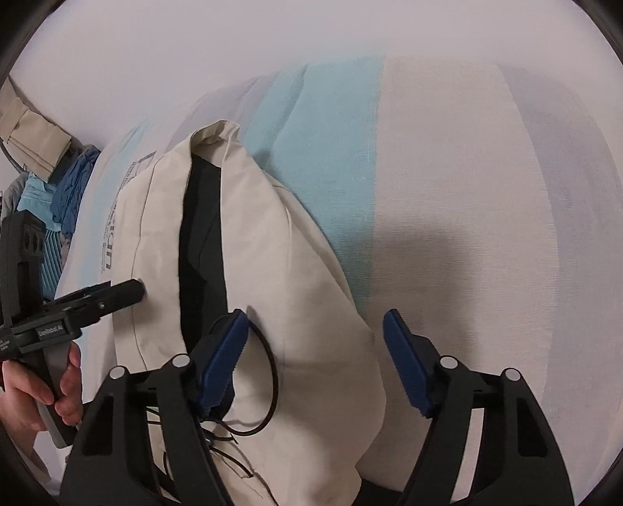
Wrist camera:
Taking 0.16 m as the threshold, is the surface at (175, 358) beyond it from the camera? Return JSON.
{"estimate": false}

depth from camera for the black drawstring at (275, 376)
Measure in m. Return JSON.
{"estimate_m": 0.110}

distance from camera to the surface at (145, 212), in m? Return JSON.
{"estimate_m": 0.159}

Which sits further from the lens, the surface at (373, 162) or the surface at (222, 269)? Return JSON.
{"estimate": "surface at (373, 162)"}

